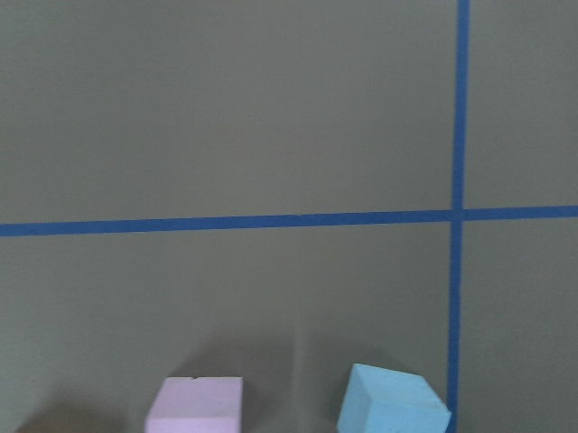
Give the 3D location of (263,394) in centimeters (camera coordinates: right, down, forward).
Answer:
(-2.2, 15.1, 35.9)

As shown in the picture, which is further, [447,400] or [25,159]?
[447,400]

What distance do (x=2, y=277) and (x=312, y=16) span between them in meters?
0.324

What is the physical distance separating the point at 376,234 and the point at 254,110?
0.143 m

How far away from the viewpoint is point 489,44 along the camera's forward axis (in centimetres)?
34.0

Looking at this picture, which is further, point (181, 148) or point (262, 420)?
point (262, 420)

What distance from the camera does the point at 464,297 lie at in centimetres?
36.1

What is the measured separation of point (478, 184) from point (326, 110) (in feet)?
0.466

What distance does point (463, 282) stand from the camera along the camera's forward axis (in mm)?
360

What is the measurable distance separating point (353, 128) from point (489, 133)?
0.114 m

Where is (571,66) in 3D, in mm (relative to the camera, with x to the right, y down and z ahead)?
(234, -126, 345)

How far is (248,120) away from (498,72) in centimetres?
20.8

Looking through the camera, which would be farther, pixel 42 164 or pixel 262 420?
pixel 262 420

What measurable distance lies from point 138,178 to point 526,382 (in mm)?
379

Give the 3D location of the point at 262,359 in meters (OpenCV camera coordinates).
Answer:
(-0.023, 0.120, 0.356)

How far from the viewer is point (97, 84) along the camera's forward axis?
0.325 m

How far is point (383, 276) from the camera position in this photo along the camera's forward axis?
355 mm

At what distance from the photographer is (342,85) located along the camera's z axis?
0.337 meters

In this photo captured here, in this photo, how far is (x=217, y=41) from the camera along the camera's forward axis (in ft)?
1.074

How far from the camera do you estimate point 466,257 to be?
0.358 metres

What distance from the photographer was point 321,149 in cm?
34.1
